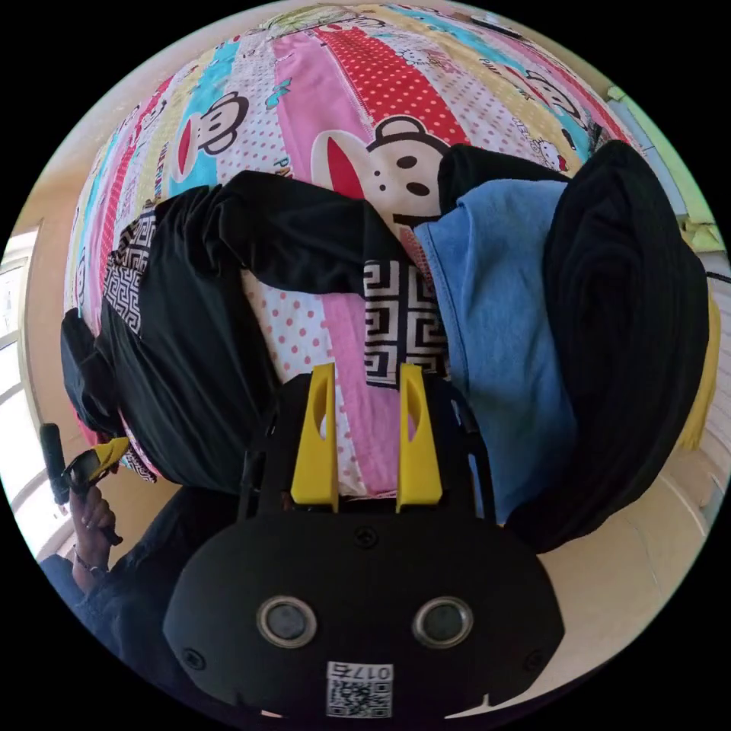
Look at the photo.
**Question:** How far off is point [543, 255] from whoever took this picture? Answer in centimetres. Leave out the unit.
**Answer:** 10.4

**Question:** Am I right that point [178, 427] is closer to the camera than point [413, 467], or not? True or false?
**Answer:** False.

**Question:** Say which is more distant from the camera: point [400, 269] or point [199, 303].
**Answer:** point [199, 303]

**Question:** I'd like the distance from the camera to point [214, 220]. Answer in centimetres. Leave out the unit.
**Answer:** 17.5

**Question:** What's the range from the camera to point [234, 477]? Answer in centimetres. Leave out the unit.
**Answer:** 28.3

